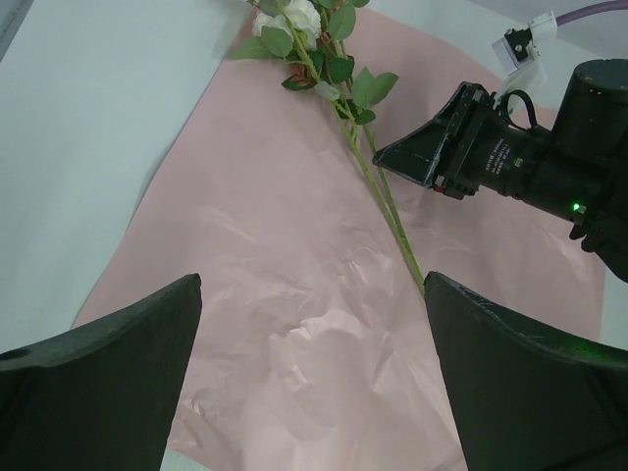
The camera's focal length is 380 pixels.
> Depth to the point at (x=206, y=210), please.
14.0 inches.
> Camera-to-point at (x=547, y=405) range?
2.8 inches.
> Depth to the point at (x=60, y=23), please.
14.2 inches.
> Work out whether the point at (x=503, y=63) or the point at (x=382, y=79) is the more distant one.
The point at (x=382, y=79).
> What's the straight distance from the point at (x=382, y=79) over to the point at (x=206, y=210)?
9.5 inches.
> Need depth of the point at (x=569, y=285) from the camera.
18.2 inches.
